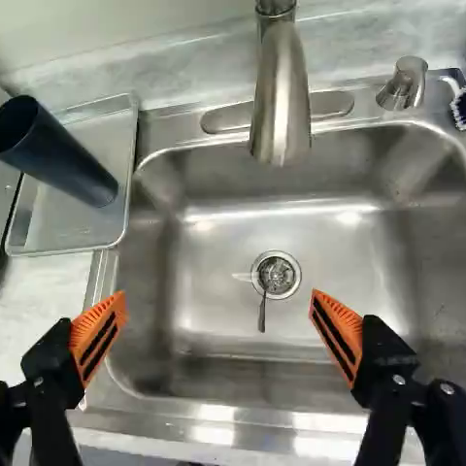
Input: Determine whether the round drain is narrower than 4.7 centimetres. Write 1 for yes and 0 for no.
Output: 0
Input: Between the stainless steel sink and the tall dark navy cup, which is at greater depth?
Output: The stainless steel sink
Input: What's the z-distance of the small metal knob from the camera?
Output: 33.7 centimetres
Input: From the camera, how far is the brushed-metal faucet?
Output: 17.5 centimetres
